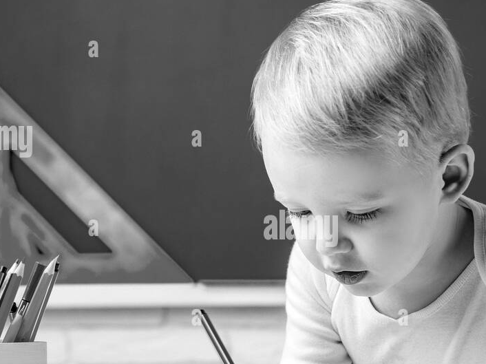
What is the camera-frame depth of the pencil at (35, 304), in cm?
61.2
